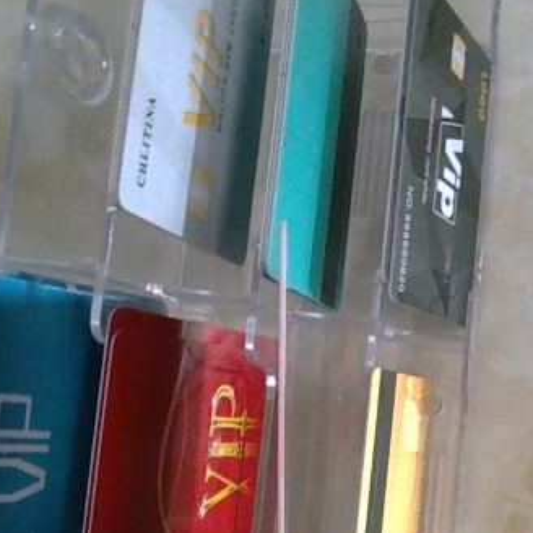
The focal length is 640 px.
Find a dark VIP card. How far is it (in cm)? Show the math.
Position in the image: (446, 64)
Edges: (430, 312), (451, 10)
Size in the image = √((451 − 430)² + (312 − 10)²) = 303 px
Physical size ≈ 8.4 cm
Distance from the camera = focal length × physical size ÷ size in the image = 640 × 8.4 ÷ 303 = 17.7 cm
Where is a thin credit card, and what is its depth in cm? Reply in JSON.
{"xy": [324, 64], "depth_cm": 15.4}
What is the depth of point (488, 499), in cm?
19.5
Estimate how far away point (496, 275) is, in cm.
20.0
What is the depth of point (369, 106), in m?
0.196
